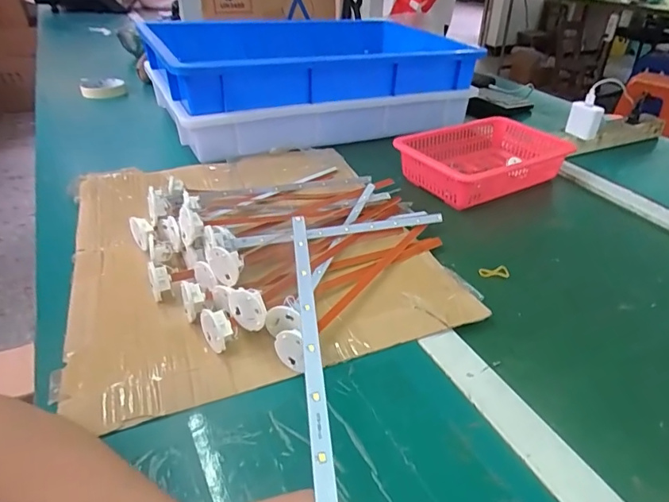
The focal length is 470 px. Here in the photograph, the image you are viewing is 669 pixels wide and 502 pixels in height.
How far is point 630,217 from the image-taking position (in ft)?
2.13

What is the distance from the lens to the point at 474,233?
609 millimetres

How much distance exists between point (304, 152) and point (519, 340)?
19.22 inches

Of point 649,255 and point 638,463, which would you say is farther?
point 649,255

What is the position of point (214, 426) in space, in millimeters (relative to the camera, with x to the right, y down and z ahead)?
(-90, 133, 363)

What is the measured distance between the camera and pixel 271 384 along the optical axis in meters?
0.39

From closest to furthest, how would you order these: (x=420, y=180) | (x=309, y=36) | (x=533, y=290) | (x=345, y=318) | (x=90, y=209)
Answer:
(x=345, y=318) < (x=533, y=290) < (x=90, y=209) < (x=420, y=180) < (x=309, y=36)

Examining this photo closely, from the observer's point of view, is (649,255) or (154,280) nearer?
(154,280)

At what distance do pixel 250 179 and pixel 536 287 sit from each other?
1.395 feet

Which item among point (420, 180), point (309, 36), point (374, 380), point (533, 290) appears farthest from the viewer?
point (309, 36)

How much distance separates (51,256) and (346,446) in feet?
1.37

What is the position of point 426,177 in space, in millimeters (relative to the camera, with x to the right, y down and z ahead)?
(137, -109, 690)

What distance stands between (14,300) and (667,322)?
6.403 feet

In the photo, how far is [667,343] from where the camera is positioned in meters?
0.43

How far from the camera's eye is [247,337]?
0.42m

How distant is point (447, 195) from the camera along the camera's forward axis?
67.3 centimetres

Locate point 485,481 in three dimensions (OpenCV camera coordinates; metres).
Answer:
(0.103, 0.158, 0.315)

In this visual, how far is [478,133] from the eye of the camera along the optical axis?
0.80m

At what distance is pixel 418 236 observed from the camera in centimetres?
57.4

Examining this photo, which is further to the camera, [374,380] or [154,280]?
[154,280]

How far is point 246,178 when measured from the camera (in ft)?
2.31

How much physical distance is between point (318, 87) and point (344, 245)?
0.35 meters

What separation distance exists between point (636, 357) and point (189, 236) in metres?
0.44
